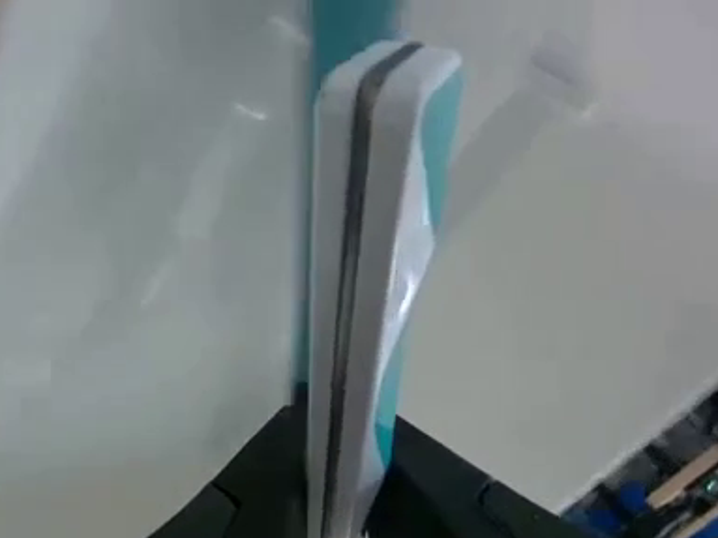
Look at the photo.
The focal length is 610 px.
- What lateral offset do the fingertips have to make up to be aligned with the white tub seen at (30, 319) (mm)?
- For the white tub seen at (30, 319): 62 millimetres left.
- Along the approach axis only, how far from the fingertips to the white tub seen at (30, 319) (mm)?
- The white tub seen at (30, 319) is 21 millimetres ahead.
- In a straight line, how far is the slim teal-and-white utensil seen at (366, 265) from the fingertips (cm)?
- Around 5.3 centimetres to the slim teal-and-white utensil seen at (366, 265).
